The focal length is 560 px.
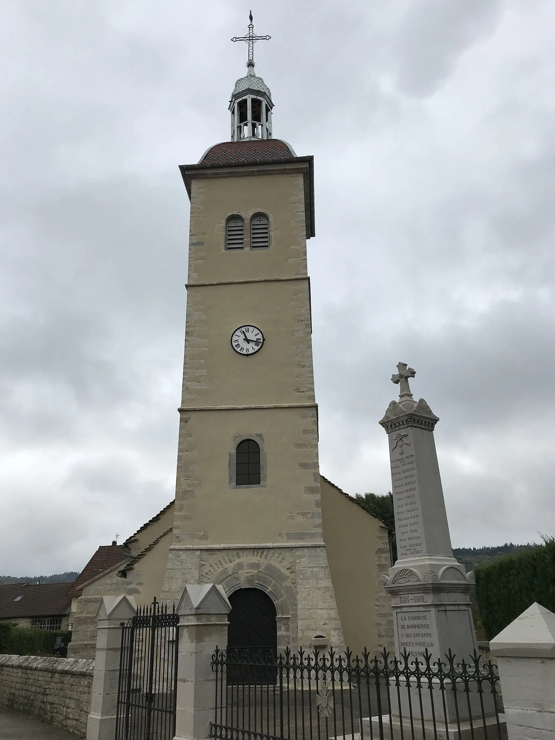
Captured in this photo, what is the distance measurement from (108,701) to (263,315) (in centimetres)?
1018

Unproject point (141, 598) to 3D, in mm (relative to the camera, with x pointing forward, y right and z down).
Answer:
(14039, -3403, 5720)

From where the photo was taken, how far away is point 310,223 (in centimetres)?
2094

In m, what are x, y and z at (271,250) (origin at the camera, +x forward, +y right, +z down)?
(16.84, -0.17, -3.58)

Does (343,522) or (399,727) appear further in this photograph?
(343,522)

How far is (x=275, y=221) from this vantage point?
17234 mm

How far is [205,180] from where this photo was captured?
17922mm

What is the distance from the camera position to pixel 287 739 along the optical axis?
247 inches

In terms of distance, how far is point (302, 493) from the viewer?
13.9m

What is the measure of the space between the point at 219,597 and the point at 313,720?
312 cm

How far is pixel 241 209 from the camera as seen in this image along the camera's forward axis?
57.3 ft

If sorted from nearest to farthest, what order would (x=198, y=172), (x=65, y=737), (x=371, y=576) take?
(x=65, y=737)
(x=371, y=576)
(x=198, y=172)

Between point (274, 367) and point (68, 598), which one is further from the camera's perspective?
point (68, 598)

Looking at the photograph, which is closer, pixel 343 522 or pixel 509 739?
pixel 509 739

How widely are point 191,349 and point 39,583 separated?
39020mm

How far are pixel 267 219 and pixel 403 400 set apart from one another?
10.6 meters

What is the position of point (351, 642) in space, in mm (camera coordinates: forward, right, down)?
(13695, 1817, 6658)

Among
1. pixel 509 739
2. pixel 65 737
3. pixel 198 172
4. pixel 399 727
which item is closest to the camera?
pixel 509 739

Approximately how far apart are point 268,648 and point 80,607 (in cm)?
717

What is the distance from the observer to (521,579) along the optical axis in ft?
34.2

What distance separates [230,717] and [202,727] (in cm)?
52

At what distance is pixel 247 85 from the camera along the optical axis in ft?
70.7

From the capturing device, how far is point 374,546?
48.5 feet
